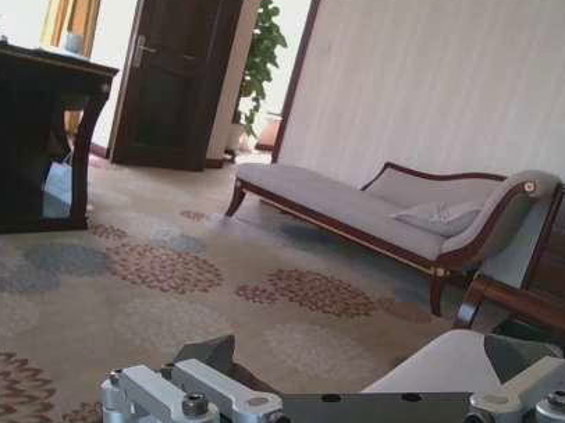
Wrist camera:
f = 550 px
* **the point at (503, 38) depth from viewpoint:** 332 cm
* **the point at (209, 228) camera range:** 328 cm
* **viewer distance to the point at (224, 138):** 503 cm
